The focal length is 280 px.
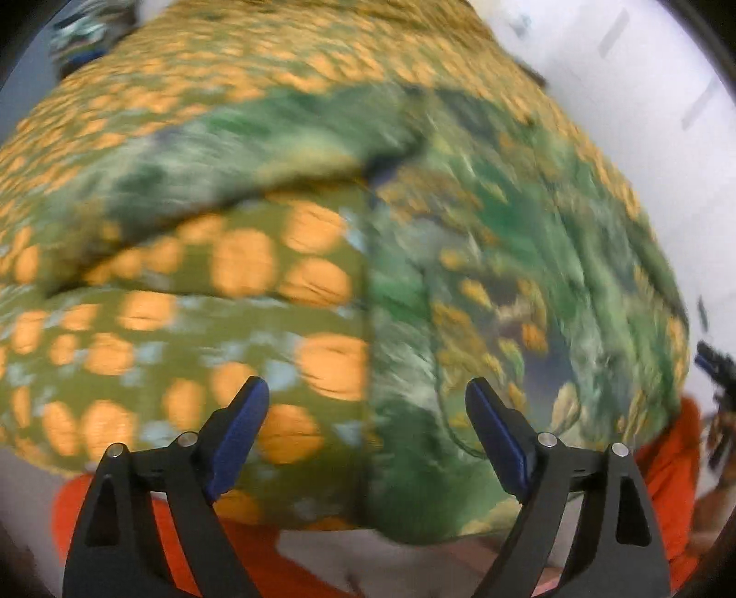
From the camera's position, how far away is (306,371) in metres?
0.172

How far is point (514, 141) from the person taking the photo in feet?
1.162

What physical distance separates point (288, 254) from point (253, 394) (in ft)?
0.404

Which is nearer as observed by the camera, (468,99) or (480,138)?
(480,138)

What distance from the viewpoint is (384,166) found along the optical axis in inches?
9.66

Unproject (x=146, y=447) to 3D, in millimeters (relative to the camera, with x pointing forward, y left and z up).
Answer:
(118, 133, -87)

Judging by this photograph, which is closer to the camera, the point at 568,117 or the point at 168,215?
the point at 168,215

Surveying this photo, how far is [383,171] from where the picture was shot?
242 millimetres

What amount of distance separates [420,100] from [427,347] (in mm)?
346

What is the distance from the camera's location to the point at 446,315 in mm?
189

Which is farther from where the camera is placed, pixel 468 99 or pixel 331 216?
pixel 468 99

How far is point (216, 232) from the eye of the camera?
0.201 metres

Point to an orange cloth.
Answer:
(667, 465)

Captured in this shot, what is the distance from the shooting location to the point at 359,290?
0.638ft

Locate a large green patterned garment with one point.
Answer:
(483,285)

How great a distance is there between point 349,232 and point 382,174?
0.254 ft

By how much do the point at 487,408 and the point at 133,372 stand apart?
0.202 m

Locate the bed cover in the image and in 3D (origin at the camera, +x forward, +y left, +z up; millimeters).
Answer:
(206, 322), at (173, 108, -12)

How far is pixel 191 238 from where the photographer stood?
0.638 feet

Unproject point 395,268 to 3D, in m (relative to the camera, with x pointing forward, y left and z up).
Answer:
(0.196, -0.021, 0.025)
